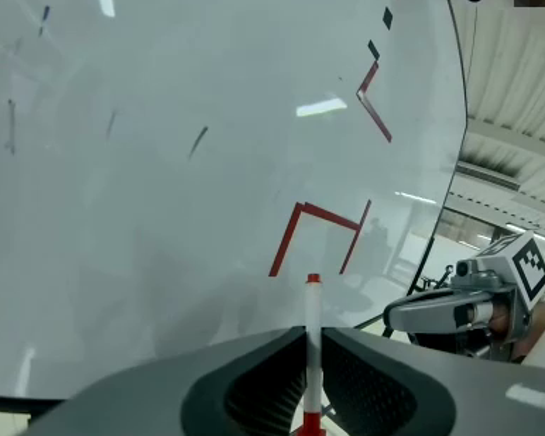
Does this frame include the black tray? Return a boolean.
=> False
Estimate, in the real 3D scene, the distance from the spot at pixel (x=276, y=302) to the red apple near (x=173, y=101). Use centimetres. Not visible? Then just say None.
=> None
